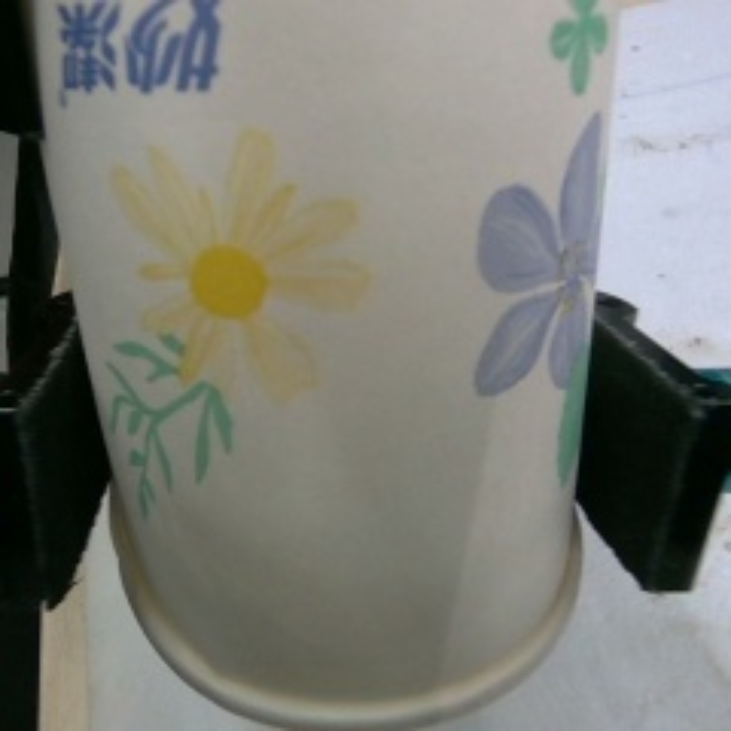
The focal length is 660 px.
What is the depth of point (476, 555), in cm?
7.7
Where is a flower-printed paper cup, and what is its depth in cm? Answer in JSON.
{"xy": [324, 159], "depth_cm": 6.1}
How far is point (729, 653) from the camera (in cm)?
15.1
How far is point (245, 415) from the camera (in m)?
0.071
